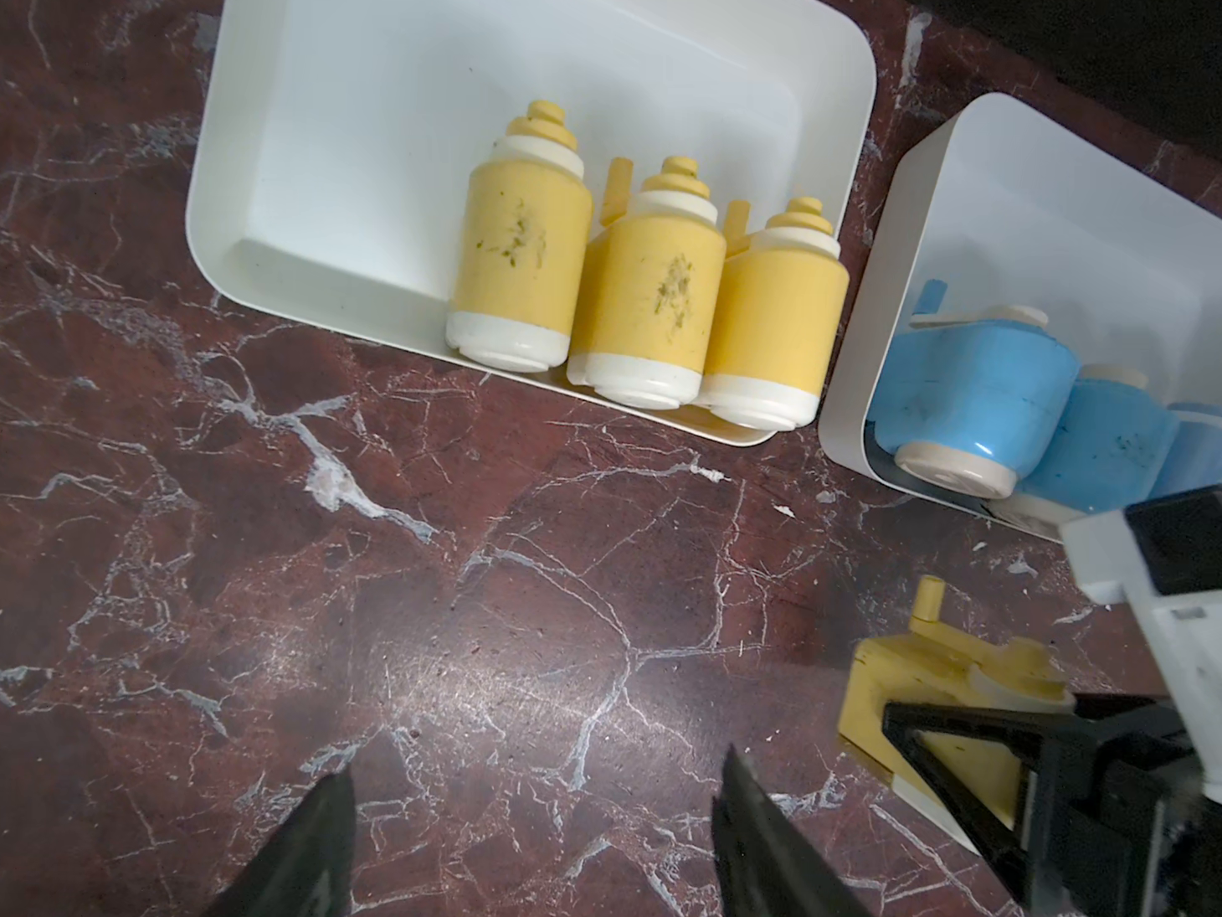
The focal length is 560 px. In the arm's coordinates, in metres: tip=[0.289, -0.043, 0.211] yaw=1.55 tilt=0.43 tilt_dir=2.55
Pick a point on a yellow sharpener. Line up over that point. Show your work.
Yellow sharpener: pixel (931, 663)
Spot straight below the gripper: (437, 538)
Offset right in the image: about 0.220 m
Offset up in the image: about -0.049 m
Image right, in the arm's axes = (cos(yaw), sin(yaw)) = (cos(1.55), sin(1.55)) = (0.021, 1.000)
Image up, in the arm's axes = (-sin(yaw), cos(yaw)) = (-1.000, 0.021)
Move = offset right * image right + offset up * image up = 0.220 * (0.021, 1.000) + (-0.049) * (-1.000, 0.021) = (0.054, 0.219) m
Target = tip + move = (0.289, -0.043) + (0.054, 0.219) = (0.343, 0.176) m
Length of the move = sqrt(0.054^2 + 0.219^2) = 0.226 m
Already lined up (within 0.02 m)? 0.226 >= 0.02, so no
